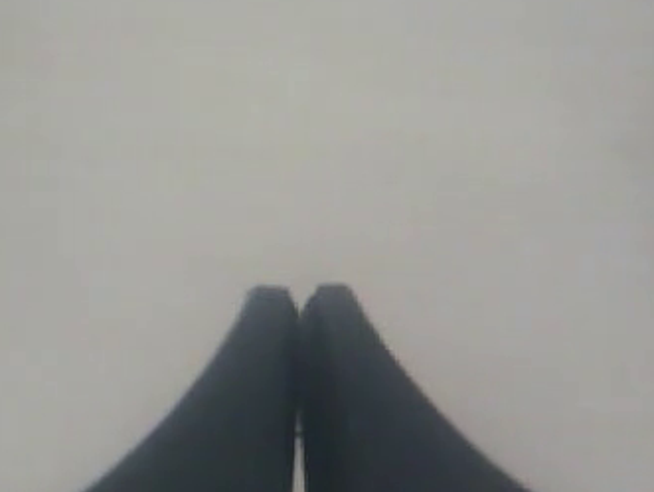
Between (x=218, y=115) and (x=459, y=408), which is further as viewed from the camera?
(x=218, y=115)

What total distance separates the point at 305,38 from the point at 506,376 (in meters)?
0.251

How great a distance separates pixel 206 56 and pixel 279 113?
0.070 metres

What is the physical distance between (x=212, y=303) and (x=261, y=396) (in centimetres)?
28.7

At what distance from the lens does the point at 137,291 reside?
0.378 meters

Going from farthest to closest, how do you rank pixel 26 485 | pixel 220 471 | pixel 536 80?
pixel 536 80 → pixel 26 485 → pixel 220 471

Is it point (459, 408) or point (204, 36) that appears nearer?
point (459, 408)

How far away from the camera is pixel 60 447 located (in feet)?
1.072

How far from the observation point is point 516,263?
0.385 m

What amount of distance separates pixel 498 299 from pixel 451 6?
23.8 cm

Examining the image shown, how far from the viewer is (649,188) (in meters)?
0.417

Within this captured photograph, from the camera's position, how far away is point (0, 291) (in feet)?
1.250

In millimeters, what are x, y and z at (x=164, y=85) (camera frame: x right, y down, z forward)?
(-83, -81, 490)

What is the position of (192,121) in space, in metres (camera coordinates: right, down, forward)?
(-0.065, -0.060, 0.464)

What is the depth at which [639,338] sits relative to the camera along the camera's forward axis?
35.4 centimetres

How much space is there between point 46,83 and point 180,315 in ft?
0.620

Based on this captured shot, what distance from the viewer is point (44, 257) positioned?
0.395 m

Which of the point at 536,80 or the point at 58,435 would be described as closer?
the point at 58,435

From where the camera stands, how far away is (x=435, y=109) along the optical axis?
1.533ft

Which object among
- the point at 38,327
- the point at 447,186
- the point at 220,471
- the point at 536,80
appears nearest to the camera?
the point at 220,471

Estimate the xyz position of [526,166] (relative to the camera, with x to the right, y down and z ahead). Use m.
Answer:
(0.088, -0.035, 0.431)

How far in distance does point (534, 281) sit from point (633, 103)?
0.140m

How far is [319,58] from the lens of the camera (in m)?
0.508
